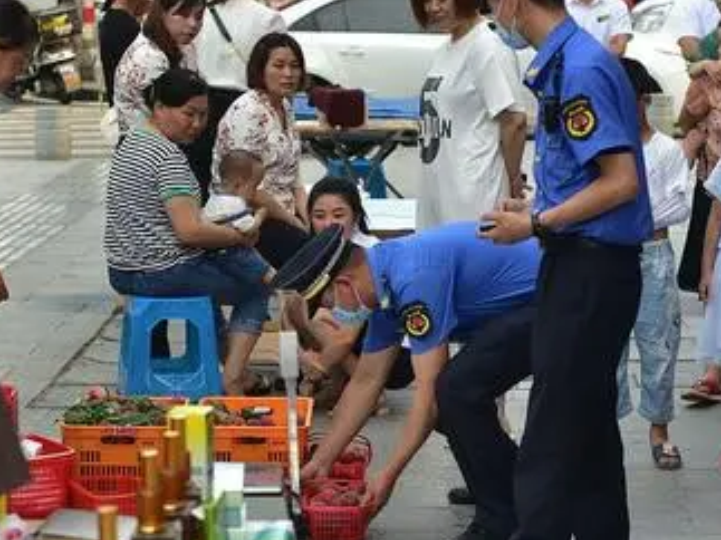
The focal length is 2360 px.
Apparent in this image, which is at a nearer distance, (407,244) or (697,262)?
(407,244)

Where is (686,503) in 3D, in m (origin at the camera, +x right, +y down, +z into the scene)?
(1.17, 0.83, 8.47)

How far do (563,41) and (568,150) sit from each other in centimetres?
30

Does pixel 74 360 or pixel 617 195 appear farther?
pixel 74 360

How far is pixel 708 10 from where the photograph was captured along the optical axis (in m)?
15.7

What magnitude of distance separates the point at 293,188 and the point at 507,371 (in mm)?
3438

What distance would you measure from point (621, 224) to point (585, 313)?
260 mm

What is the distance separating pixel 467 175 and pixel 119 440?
216 cm

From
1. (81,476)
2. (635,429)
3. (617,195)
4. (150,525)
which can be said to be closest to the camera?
(150,525)

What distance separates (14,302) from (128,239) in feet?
12.1

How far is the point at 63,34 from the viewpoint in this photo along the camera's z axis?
29909 mm

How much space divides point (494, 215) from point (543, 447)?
0.65 m

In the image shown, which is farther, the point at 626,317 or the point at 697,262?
the point at 697,262

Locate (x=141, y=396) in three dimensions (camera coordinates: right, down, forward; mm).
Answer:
(-813, 469, 8788)

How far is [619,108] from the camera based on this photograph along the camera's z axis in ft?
20.8

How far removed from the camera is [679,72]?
21.8 m

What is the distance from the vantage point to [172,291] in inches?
375

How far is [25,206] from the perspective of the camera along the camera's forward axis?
59.1 feet

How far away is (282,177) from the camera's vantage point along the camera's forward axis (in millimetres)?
10419

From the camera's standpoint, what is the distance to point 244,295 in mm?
9678

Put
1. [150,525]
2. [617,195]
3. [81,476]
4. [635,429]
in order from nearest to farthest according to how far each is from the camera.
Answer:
1. [150,525]
2. [617,195]
3. [81,476]
4. [635,429]

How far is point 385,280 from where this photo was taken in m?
7.22

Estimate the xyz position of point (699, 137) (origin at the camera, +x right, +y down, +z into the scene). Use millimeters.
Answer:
(1493, -585, 10410)
